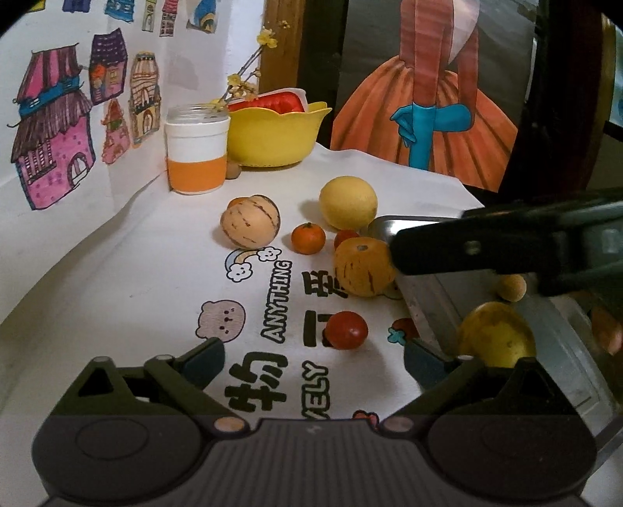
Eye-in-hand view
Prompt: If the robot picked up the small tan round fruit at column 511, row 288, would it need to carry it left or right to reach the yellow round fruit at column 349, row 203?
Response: left

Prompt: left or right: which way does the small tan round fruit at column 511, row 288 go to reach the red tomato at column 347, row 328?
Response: left

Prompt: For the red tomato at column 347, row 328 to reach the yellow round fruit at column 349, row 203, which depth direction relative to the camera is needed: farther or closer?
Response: farther

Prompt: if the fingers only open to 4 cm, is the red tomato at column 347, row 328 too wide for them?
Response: no

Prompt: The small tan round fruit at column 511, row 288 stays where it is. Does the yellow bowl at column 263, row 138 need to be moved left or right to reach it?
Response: right

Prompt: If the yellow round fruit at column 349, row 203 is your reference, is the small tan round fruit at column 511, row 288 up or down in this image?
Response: down

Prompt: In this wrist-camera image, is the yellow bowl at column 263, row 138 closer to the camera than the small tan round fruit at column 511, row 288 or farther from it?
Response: farther

